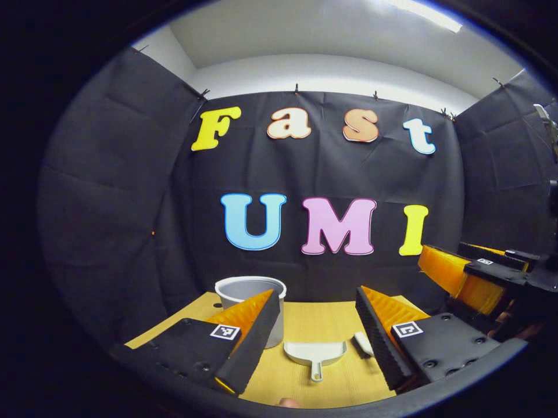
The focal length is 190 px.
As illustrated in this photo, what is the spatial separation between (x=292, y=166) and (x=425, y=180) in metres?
0.81

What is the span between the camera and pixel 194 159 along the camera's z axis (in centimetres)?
106.8

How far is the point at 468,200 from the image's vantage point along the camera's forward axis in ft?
2.28

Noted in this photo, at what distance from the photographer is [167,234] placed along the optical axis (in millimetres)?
951

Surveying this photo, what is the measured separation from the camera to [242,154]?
1.02 m

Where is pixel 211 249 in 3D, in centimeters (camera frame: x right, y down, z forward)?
(-39.1, 25.4, 99.4)

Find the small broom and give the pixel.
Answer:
(364, 343)

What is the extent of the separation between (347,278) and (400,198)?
0.59 meters

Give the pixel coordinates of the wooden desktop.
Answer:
(314, 322)

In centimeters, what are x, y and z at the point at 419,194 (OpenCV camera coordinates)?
(80.3, -10.1, 85.0)

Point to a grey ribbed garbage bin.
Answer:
(244, 291)

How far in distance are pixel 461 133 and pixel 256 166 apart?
4.691 feet

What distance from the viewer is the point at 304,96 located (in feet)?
3.26

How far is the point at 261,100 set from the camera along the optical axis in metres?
1.05

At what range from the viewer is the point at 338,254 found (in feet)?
2.94

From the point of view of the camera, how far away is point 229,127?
3.471 feet

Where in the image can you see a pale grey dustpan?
(315, 352)

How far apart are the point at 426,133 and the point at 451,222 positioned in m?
0.70
